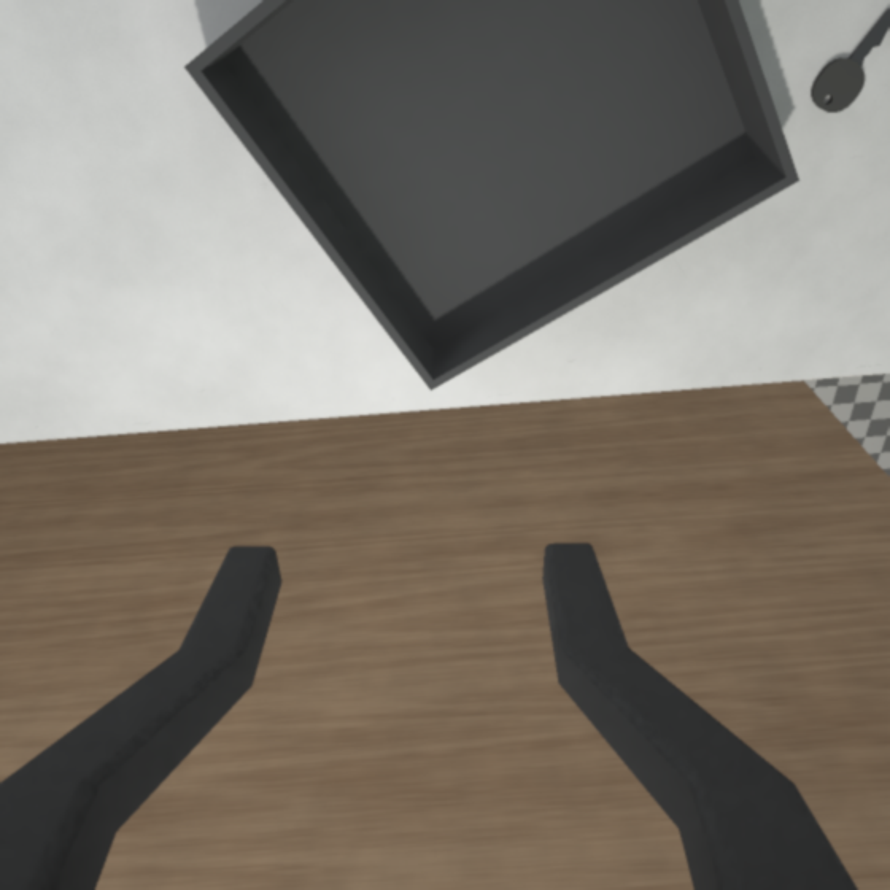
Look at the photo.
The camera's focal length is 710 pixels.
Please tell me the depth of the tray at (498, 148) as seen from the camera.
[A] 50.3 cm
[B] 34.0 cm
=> [B]
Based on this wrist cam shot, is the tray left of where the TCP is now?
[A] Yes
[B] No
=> [B]
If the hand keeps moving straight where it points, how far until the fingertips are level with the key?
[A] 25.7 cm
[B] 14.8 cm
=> [A]
